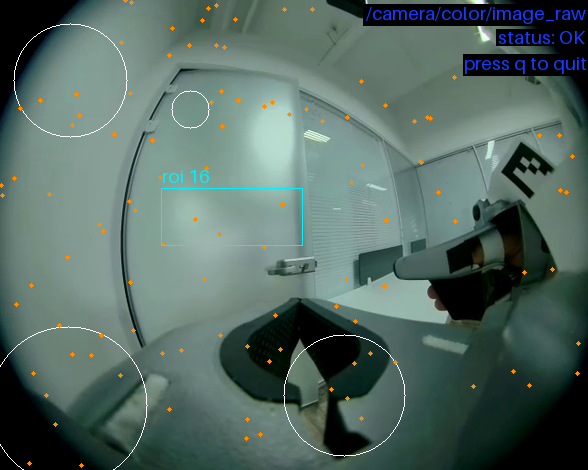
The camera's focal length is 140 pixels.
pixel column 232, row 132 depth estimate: 56.6 centimetres
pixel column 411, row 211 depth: 149.0 centimetres
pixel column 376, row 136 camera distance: 125.9 centimetres
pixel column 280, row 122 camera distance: 69.7 centimetres
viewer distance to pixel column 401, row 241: 126.6 centimetres
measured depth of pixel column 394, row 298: 64.9 centimetres
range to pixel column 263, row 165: 64.1 centimetres
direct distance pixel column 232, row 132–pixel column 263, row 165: 24.2 centimetres
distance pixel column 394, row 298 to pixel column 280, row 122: 121.8 centimetres
